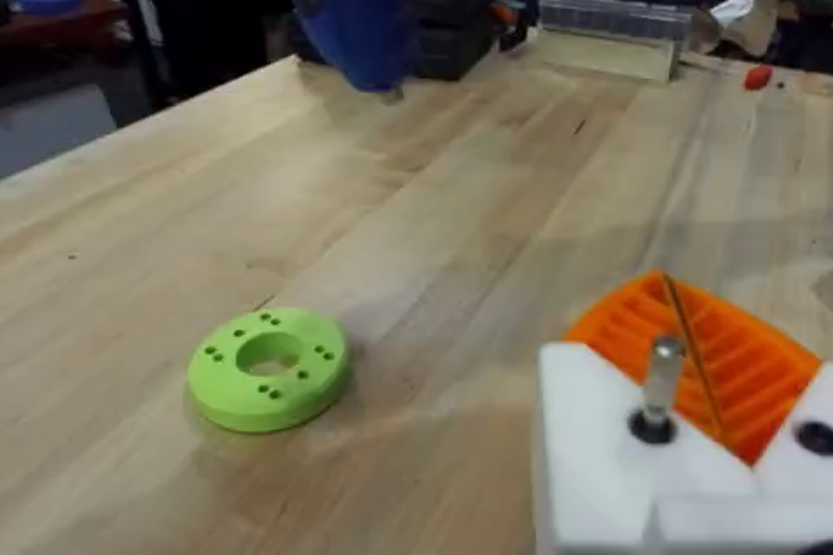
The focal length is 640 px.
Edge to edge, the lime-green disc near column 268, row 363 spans nine centimetres.
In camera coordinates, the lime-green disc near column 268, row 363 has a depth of thirty-nine centimetres.
